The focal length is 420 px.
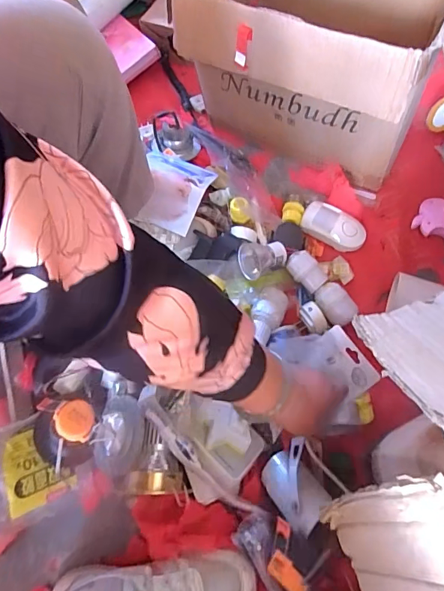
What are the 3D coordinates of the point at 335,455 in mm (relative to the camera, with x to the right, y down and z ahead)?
(153, 202, 604)

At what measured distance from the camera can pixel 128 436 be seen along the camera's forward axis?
59.8cm

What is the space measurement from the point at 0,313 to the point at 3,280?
4.4 cm

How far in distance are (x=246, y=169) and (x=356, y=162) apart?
0.201 meters

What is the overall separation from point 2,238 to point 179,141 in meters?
0.619

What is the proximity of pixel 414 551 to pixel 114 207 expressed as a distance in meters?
0.298

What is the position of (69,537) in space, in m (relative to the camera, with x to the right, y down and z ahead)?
(-0.195, 0.303, 0.651)

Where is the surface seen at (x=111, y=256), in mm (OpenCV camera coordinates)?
(-68, -27, 267)

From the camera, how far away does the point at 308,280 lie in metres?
0.641

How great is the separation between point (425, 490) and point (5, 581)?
1.938ft

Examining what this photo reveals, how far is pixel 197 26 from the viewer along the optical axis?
53.2 cm

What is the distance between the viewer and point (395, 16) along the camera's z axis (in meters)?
0.567

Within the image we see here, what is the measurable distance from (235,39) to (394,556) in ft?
1.844

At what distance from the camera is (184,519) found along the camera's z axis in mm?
587

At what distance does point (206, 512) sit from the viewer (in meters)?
0.599

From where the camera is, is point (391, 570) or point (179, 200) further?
point (179, 200)

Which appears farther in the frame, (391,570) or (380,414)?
(380,414)

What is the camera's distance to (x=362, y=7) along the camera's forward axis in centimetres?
57.6

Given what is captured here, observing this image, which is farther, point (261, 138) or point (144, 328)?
point (261, 138)

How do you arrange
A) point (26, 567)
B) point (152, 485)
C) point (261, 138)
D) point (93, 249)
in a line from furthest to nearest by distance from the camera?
point (261, 138) → point (26, 567) → point (152, 485) → point (93, 249)

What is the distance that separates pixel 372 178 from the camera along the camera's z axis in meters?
0.687

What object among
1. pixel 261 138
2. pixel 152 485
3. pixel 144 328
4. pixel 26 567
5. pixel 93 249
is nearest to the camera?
pixel 93 249

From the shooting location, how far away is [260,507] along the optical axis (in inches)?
22.73
